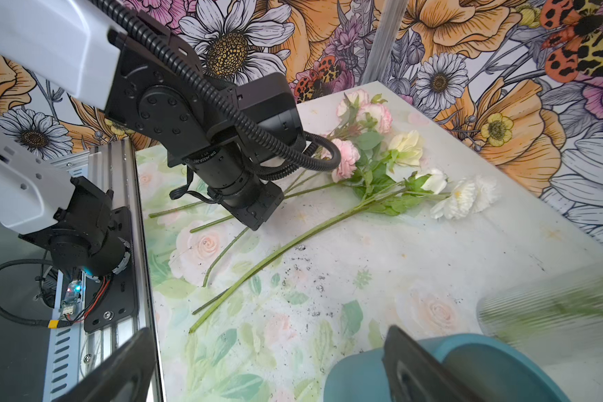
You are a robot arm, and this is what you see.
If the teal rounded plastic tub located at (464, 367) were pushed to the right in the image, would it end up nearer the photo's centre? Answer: No.
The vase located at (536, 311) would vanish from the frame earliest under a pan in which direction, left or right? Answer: Left.
